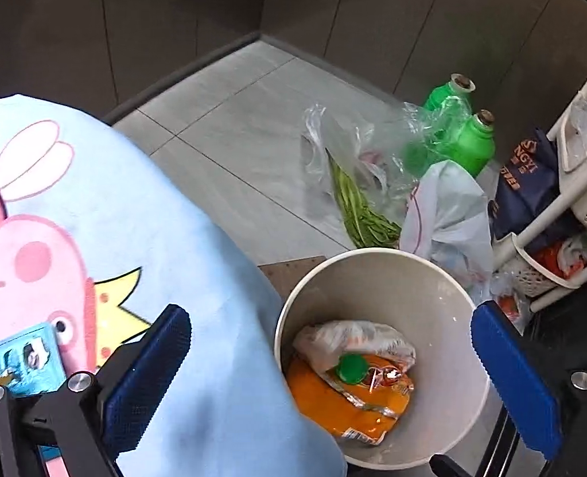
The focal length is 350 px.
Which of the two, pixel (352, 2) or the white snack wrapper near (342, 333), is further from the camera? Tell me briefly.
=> It would be pixel (352, 2).
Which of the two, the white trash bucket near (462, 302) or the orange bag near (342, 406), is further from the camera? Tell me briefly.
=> It would be the orange bag.
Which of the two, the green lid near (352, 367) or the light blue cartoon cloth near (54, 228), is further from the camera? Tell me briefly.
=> It would be the green lid.
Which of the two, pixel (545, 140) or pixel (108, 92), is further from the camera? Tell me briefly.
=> It would be pixel (108, 92).
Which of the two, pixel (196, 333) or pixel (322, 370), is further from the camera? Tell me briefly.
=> It would be pixel (322, 370).
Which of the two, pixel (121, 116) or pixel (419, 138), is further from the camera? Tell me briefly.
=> It would be pixel (121, 116).
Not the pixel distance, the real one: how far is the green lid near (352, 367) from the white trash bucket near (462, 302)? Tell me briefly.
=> roughly 15.4 cm
